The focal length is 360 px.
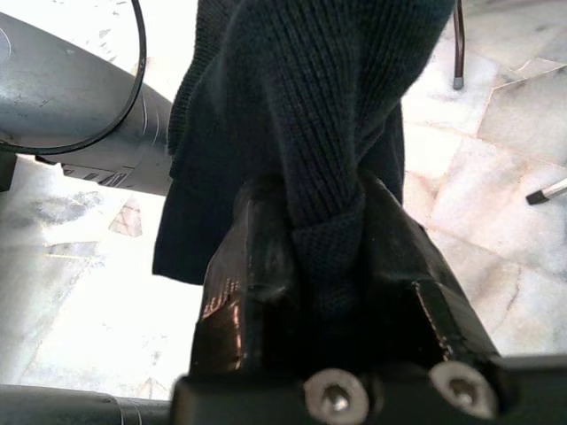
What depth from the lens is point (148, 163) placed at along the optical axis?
0.288m

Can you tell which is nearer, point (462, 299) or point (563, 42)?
point (462, 299)

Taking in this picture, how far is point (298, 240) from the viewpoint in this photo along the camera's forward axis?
0.062 meters

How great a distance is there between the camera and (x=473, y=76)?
37.18 inches

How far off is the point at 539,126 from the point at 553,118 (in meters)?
0.040

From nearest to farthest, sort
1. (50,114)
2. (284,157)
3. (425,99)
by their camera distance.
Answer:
(284,157) → (50,114) → (425,99)

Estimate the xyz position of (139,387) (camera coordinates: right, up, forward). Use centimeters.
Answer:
(-32.0, -40.4, 79.8)

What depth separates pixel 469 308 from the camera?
0.233 feet

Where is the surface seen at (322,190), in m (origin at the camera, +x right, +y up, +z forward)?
(0.007, 0.003, 0.062)

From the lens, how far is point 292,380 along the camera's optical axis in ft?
0.198

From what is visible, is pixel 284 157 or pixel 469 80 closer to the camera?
pixel 284 157

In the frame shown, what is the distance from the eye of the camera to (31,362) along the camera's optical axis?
0.864 meters

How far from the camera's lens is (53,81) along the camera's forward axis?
22.2 centimetres

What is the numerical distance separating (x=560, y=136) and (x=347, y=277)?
1.013 metres

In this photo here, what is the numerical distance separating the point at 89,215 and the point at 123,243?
15.5cm

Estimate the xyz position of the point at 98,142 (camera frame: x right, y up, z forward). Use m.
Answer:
(-0.127, 0.045, 0.247)

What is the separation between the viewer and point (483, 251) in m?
0.748

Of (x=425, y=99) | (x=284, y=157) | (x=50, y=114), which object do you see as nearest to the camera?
(x=284, y=157)

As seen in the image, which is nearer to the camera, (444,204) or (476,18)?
(444,204)

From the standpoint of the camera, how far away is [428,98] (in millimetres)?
938

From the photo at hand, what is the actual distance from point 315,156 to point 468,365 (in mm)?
46

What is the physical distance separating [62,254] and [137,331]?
1.094 ft

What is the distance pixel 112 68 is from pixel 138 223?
2.565ft
